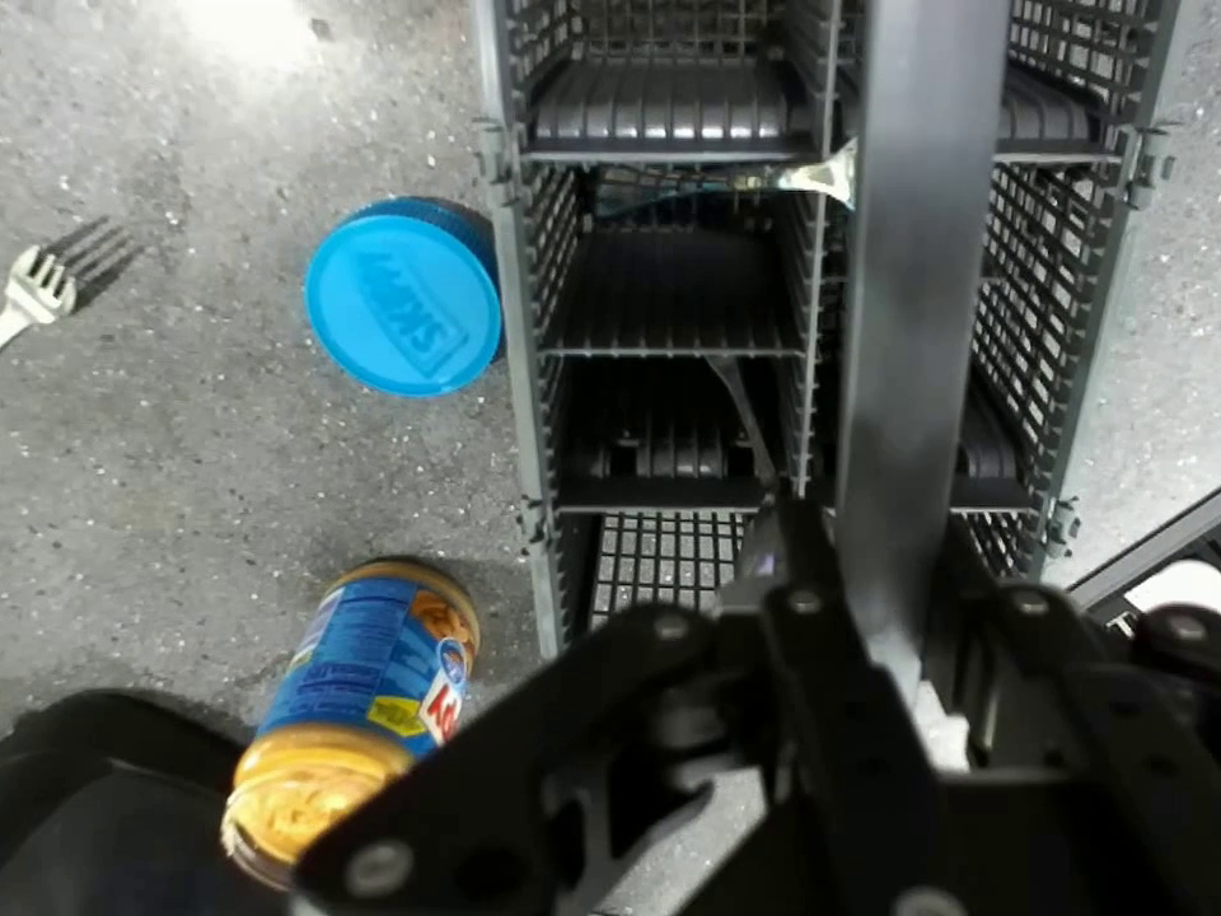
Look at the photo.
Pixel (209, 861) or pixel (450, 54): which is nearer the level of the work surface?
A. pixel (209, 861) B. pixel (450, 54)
B
